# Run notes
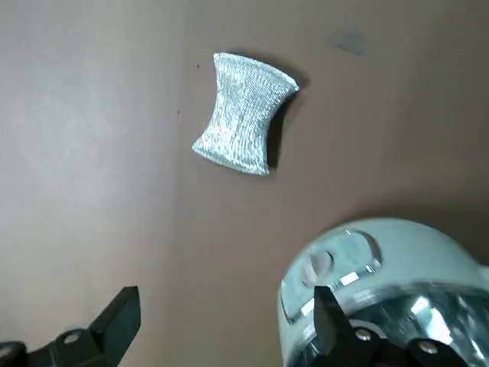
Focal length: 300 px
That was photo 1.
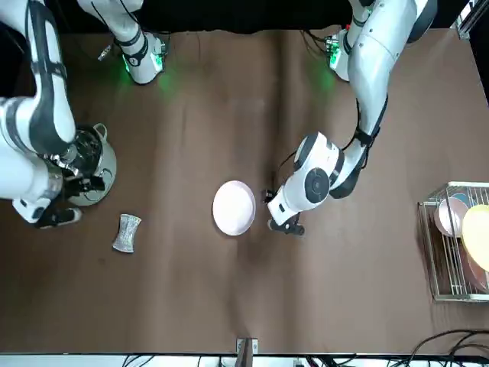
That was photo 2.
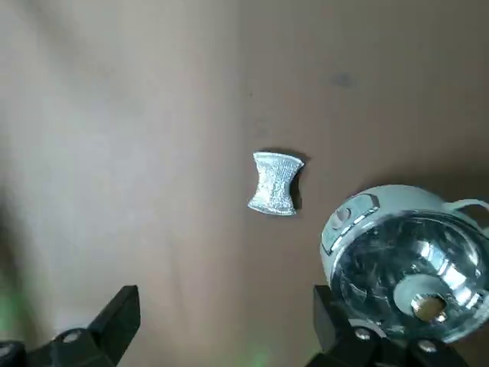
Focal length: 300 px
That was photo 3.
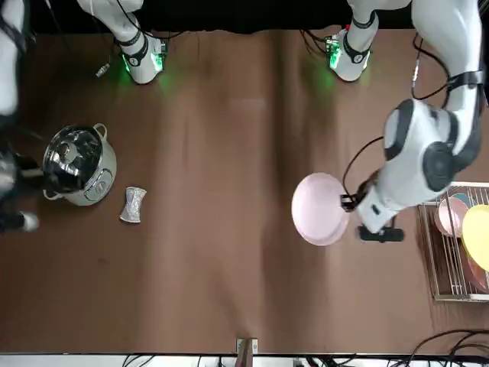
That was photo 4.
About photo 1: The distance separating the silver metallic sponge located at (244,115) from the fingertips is 22 cm.
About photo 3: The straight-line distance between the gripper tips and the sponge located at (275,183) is 40 cm.
